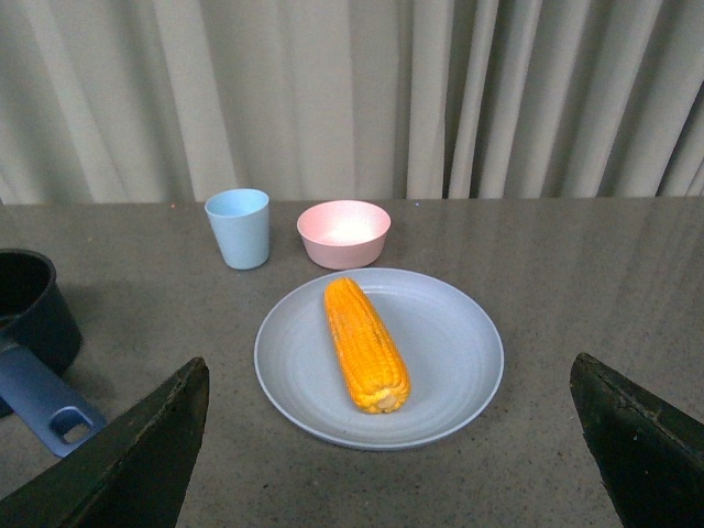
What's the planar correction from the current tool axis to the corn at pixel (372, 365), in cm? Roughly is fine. You'd move 1 cm right and 18 cm down.
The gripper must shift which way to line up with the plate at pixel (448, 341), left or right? Going by the photo, right.
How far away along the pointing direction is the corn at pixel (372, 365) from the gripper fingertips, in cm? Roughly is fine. Around 19 cm forward.
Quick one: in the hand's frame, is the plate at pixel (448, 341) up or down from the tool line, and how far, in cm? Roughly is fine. Go 21 cm down.
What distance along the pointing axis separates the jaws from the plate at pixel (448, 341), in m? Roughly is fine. The plate at pixel (448, 341) is 0.27 m ahead.
